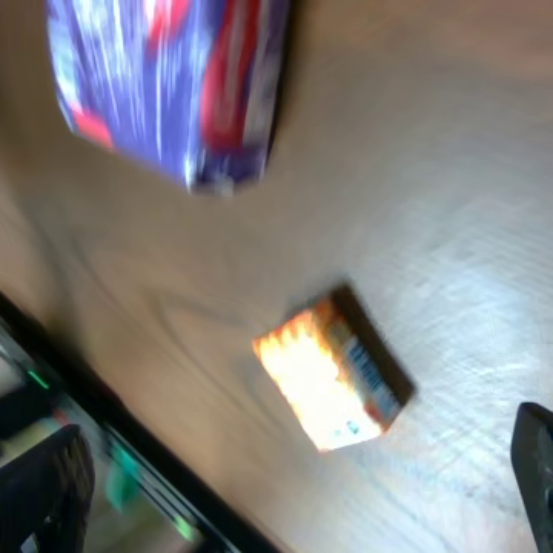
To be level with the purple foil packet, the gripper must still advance 150 mm.
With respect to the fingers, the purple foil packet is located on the left.
